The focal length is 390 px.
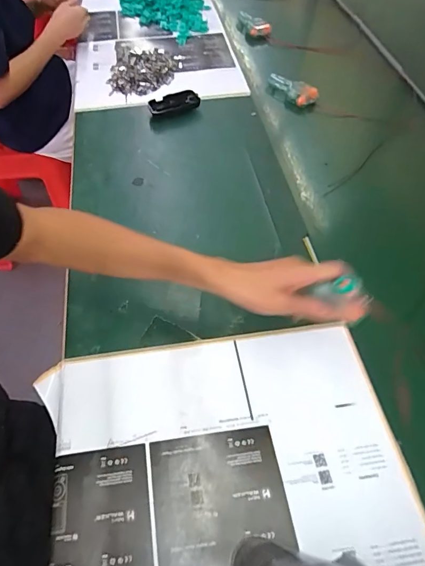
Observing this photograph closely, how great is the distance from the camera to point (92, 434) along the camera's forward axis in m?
0.477

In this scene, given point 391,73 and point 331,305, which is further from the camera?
point 391,73

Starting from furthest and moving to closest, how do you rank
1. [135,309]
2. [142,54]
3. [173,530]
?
[142,54]
[135,309]
[173,530]

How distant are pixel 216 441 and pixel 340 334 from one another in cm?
21.7

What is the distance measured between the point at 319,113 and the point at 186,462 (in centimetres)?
77.1

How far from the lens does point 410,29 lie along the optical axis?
4.271 feet

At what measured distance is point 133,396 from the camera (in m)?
0.506

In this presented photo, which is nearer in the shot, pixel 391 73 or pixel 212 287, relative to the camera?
pixel 212 287

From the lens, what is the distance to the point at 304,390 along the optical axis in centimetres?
51.9

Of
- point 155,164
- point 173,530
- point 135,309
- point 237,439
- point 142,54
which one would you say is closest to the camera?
point 173,530

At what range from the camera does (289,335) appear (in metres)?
0.557

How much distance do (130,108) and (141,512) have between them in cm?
75.5

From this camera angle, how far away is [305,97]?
86.7cm

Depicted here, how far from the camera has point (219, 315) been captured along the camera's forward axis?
22.53 inches

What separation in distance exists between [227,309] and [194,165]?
31.1 centimetres

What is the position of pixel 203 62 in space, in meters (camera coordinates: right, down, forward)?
(-0.028, -0.553, 0.937)

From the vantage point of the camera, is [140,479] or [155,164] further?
[155,164]

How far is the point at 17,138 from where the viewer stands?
105.5 centimetres

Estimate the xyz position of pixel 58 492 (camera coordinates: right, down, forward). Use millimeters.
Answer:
(-177, 233, 444)

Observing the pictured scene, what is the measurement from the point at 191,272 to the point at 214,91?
1.938 ft

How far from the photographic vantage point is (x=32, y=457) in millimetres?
495

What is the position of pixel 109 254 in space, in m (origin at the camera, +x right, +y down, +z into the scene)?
(-0.129, -0.037, 0.468)

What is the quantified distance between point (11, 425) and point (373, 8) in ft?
5.312
